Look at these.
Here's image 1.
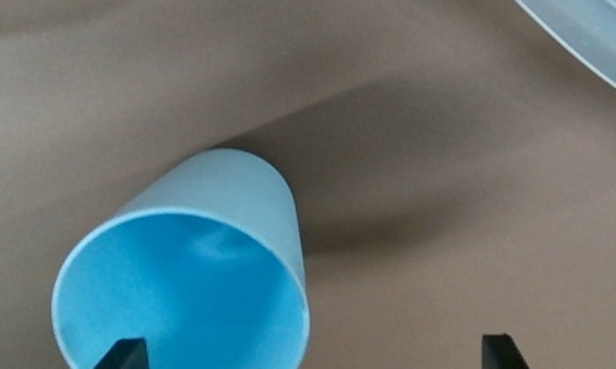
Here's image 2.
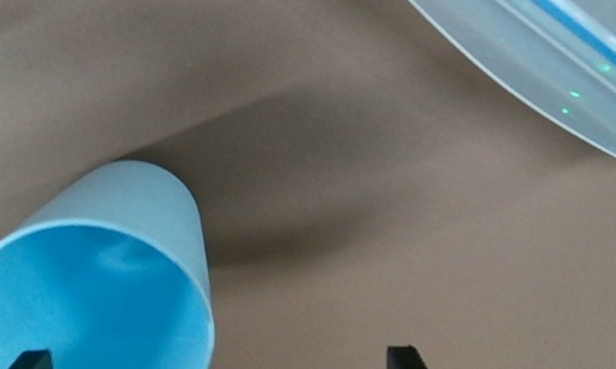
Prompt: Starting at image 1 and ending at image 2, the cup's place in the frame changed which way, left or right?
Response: Left

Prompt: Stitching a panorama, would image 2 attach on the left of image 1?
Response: No

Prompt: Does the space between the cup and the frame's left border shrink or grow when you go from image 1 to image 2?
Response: Shrink

